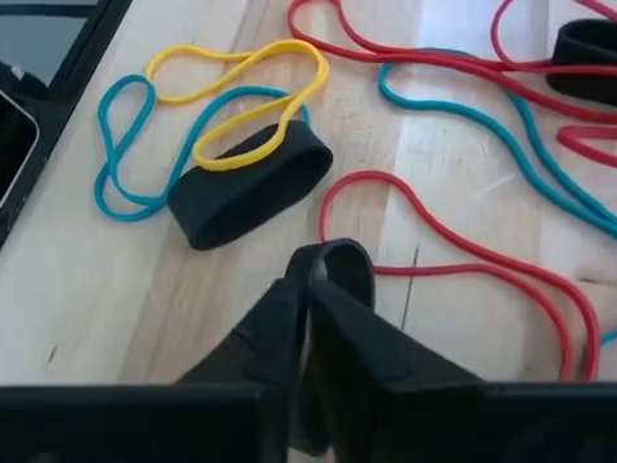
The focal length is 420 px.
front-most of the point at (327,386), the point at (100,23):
the point at (327,386)
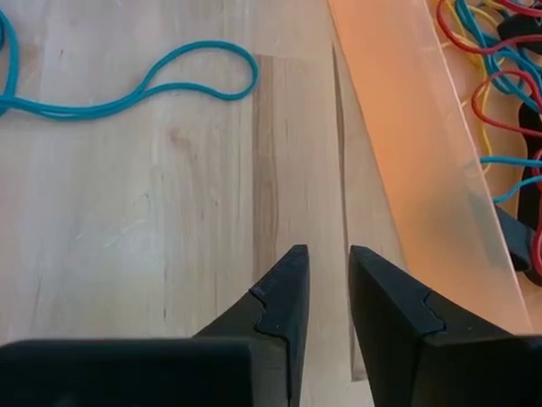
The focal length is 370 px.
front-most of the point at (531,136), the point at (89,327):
the point at (89,327)
